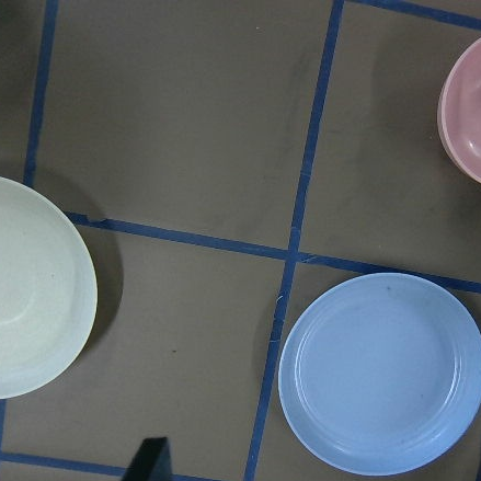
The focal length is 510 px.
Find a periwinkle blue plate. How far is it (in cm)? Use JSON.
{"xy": [381, 373], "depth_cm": 50.7}
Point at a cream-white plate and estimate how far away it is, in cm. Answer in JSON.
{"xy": [9, 285], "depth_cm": 46.6}
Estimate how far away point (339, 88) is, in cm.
46.8
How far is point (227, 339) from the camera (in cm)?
49.4
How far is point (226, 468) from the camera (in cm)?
51.3
